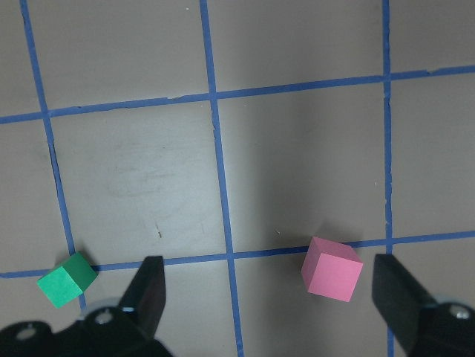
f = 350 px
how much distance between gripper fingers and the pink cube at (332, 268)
0.325 m
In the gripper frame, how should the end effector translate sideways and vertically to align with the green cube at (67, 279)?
left by 0.258 m, then down by 0.163 m
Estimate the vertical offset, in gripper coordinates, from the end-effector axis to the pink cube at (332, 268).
down by 0.140 m
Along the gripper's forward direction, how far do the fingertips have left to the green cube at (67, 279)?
0.281 m
